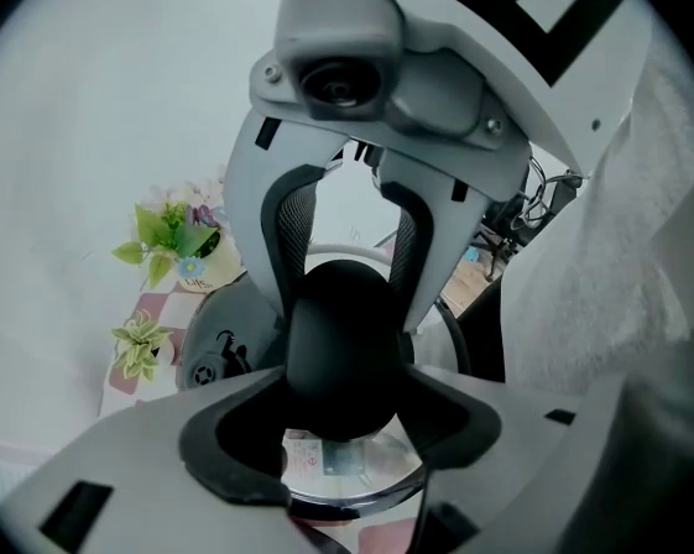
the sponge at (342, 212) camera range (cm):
Not in the image.
the surface at (429, 268)–the surface at (202, 313) distance (cm):
15.8
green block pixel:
No green block in view.
distance the surface at (491, 239) to the black lid handle at (339, 335) (cm):
221.7
